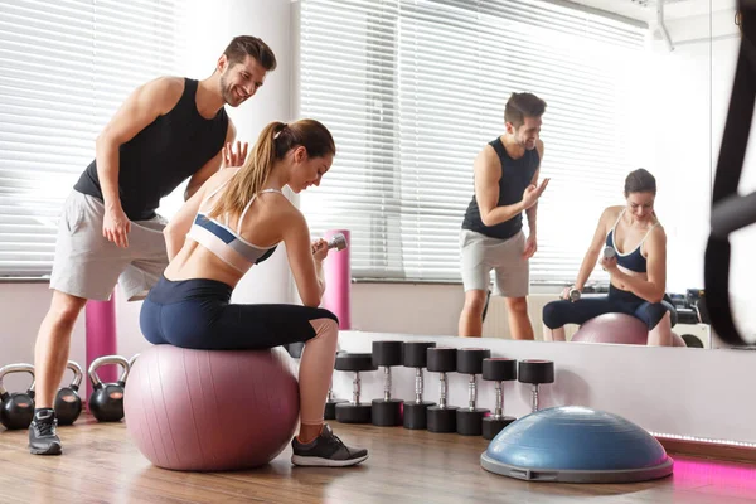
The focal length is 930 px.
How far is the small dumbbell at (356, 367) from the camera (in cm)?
415.6
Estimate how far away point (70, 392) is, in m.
4.047
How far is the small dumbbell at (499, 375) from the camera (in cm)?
363.9
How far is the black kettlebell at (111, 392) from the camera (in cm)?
416.4
